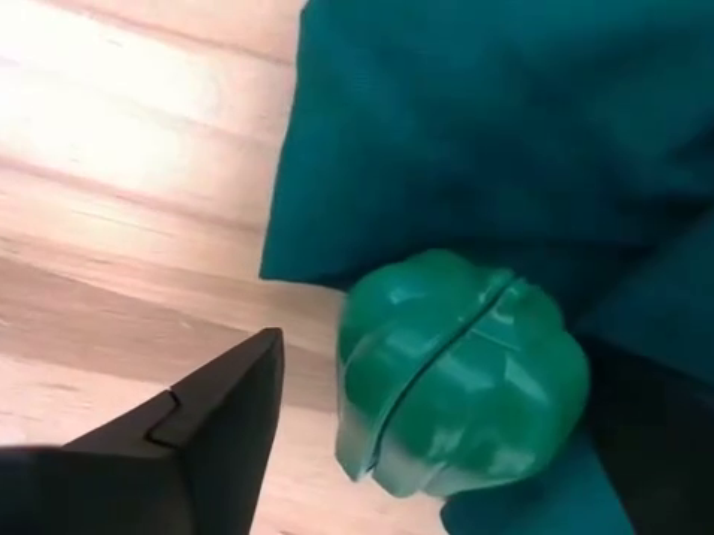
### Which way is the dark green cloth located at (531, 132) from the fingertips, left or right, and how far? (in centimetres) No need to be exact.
Right 2cm.

